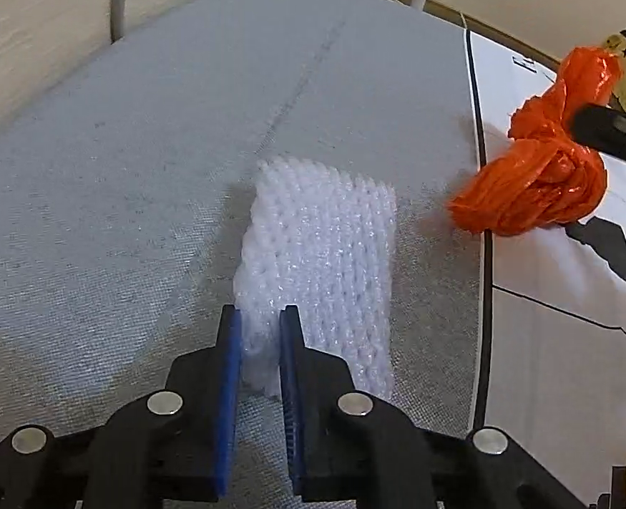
Prompt: Tell me the distance from the camera to the grey cloth at pixel (46,243).
Response: approximately 14.3 cm

Prompt: For this image, determine the depth of point (242,86).
Response: approximately 23.3 cm

Prompt: Give me the range from the camera to point (277,281).
Response: approximately 14.6 cm

Prompt: I'm checking: point (102,79) further than 10 cm from the camera?
Response: yes

Prompt: So how far away from us is the orange bag at pixel (539,165) in this picture?
Response: approximately 18.4 cm

Prompt: How much distance lies between the orange bag at pixel (539,165) and point (102,79), point to point?
Response: approximately 22.7 cm

Prompt: How far away does point (10,246) sit from the point where this was shot?
Response: approximately 13.7 cm

